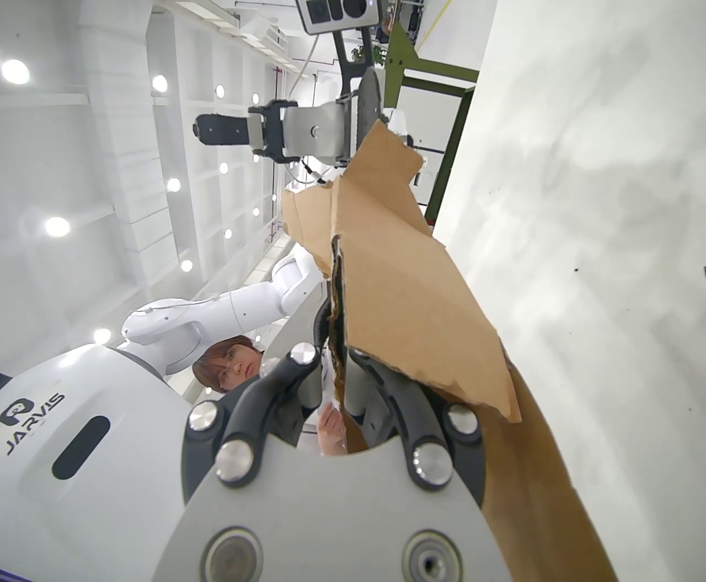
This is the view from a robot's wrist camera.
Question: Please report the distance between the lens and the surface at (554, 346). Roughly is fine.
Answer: 22 cm from the camera.

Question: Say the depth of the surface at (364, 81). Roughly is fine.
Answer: 15 cm, roughly.

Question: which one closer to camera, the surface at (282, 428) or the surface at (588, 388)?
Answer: The surface at (282, 428) is closer to the camera.

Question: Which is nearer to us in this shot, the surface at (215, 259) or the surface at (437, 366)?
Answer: Going with the surface at (437, 366).

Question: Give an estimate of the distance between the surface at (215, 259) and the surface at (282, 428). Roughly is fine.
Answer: About 605 cm, straight-line.

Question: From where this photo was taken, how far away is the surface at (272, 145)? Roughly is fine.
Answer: I'd estimate 22 cm.

